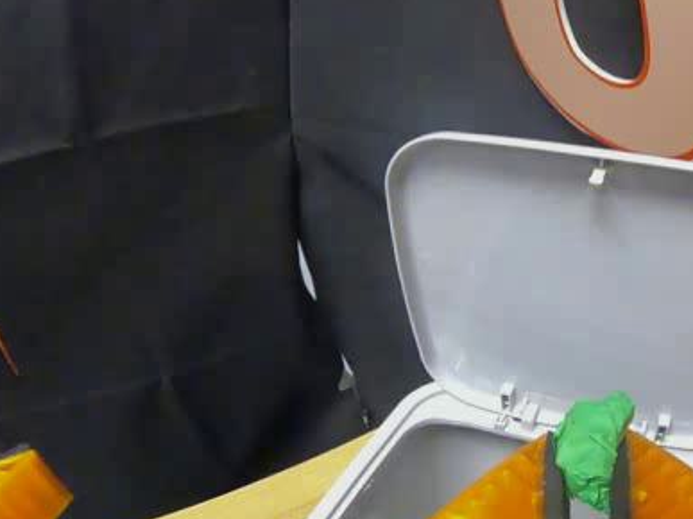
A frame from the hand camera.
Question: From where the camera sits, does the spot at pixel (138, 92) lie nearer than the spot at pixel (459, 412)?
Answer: no

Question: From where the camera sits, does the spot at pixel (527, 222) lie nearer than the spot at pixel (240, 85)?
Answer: yes

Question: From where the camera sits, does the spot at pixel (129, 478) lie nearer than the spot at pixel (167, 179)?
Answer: no

